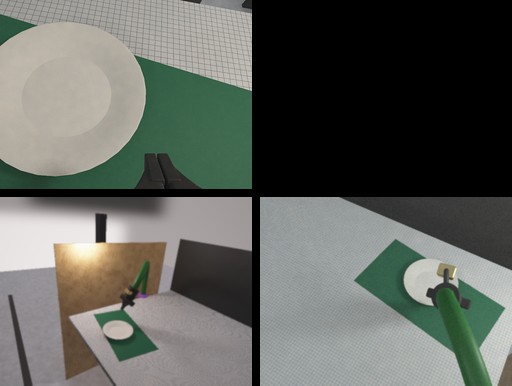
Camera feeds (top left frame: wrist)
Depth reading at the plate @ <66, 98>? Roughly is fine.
approximately 240 mm

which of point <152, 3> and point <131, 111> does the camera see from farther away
point <152, 3>

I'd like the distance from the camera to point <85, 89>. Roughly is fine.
approximately 248 mm

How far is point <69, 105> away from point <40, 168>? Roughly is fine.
approximately 79 mm

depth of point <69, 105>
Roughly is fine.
approximately 237 mm

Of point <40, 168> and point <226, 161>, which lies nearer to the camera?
point <40, 168>

